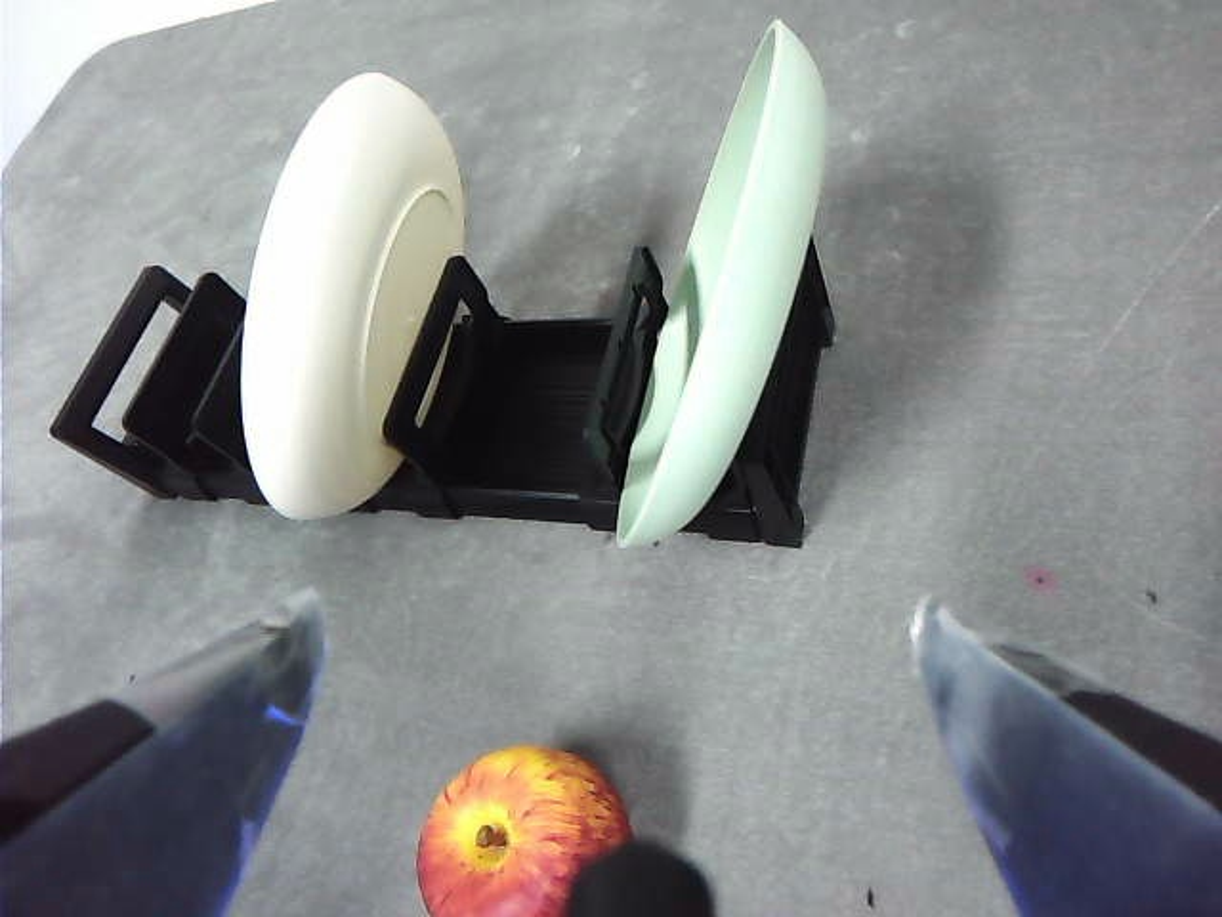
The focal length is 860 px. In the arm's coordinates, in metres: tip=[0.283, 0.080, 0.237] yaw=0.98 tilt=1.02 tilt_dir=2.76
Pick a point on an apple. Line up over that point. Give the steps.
Apple: at (527, 812)
Spot straight below the gripper: (816, 873)
Gap right in the image ~ -0.085 m
Gap up in the image ~ 0.013 m
Image right, in the arm's axes = (cos(yaw), sin(yaw)) = (cos(0.98), sin(0.98)) = (0.557, 0.830)
Image up, in the arm's axes = (-sin(yaw), cos(yaw)) = (-0.830, 0.557)
Move = gap right * image right + gap up * image up = -0.085 * (0.557, 0.830) + 0.013 * (-0.830, 0.557) = (-0.058, -0.063) m
Target = tip + move = (0.283, 0.080) + (-0.058, -0.063) = (0.225, 0.017) m
Distance to move = sqrt((-0.058)**2 + (-0.063)**2) = 0.086 m
Lined up to begin with (within 0.02 m)? 0.086 >= 0.02, so no
